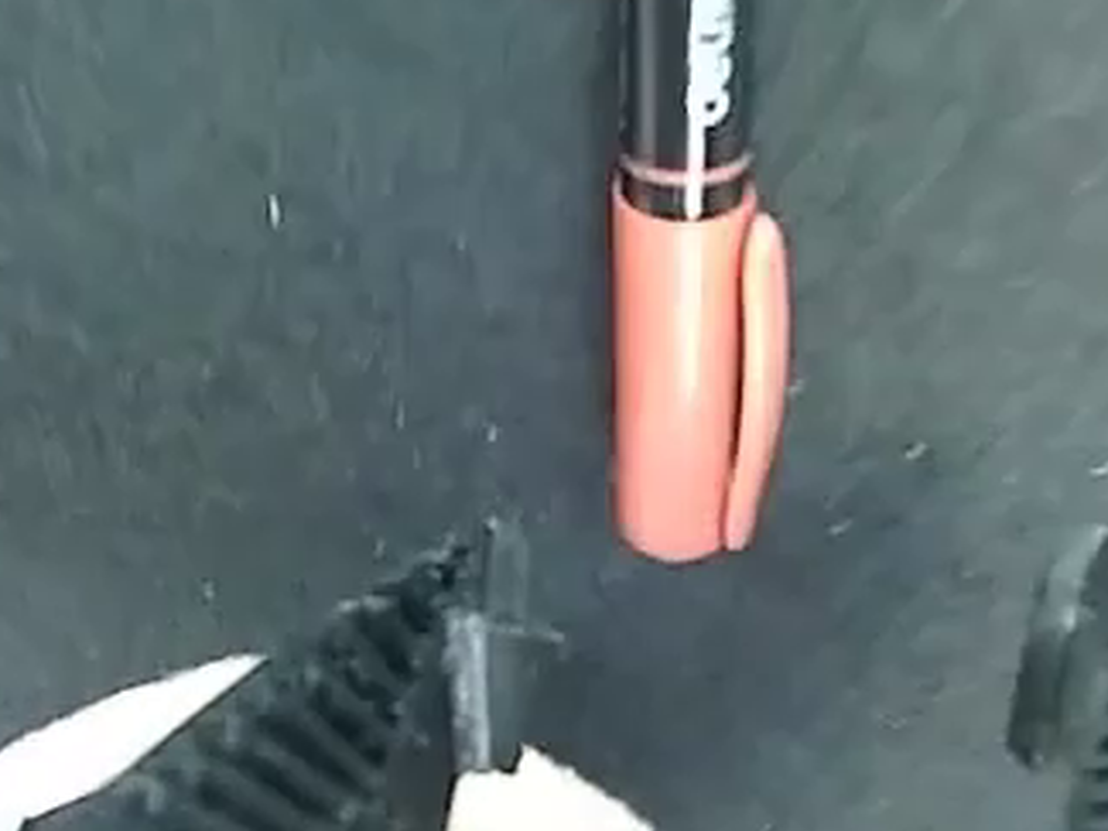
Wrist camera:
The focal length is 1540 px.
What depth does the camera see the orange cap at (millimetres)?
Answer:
142 mm
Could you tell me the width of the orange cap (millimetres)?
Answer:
17 mm
